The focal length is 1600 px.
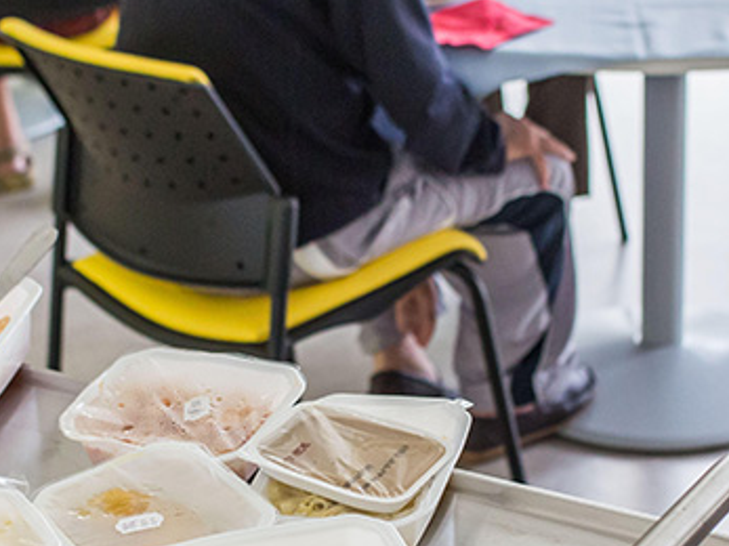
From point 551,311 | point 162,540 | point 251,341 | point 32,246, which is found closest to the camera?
point 162,540

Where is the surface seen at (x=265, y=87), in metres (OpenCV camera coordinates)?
(-0.13, -0.24, 2.14)

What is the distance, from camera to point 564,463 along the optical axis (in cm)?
264

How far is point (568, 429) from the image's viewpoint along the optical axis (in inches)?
106

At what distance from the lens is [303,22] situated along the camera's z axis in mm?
2143

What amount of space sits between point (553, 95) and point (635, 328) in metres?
0.53

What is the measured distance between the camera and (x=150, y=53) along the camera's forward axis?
2184 millimetres

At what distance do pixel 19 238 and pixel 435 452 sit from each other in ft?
8.43

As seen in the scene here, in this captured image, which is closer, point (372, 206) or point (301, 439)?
point (301, 439)

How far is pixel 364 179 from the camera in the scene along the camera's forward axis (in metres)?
2.23

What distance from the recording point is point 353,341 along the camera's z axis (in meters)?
3.11

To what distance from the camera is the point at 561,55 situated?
2159 mm

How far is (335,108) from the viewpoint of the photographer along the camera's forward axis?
7.22 ft

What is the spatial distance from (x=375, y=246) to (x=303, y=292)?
124mm

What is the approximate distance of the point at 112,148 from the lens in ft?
6.89

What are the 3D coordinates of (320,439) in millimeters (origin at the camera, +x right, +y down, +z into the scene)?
(-35, 134, 1273)

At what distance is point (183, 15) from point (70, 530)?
1.08 m

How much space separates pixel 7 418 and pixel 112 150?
73 cm

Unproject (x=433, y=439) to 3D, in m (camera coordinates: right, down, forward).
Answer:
(0.06, 0.13, 1.27)

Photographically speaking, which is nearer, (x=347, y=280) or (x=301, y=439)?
(x=301, y=439)

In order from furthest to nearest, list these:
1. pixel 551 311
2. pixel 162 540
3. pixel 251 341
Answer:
pixel 551 311, pixel 251 341, pixel 162 540

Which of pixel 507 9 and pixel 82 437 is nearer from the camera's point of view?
pixel 82 437

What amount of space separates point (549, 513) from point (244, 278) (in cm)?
97
